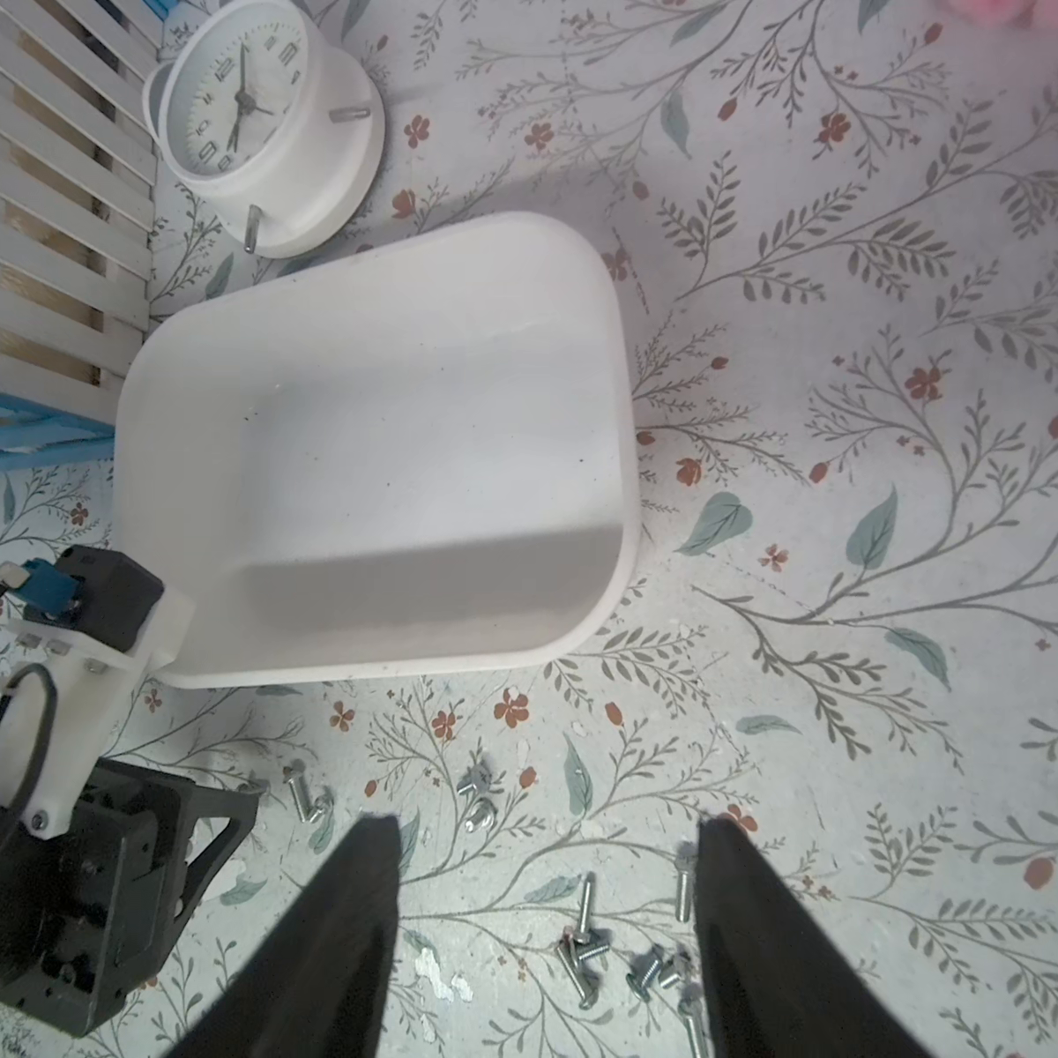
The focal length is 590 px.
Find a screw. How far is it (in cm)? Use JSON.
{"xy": [564, 945], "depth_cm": 25.8}
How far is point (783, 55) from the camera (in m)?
0.271
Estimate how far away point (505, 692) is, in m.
0.279
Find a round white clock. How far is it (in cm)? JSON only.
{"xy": [264, 112], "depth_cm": 30.4}
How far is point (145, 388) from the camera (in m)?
0.289
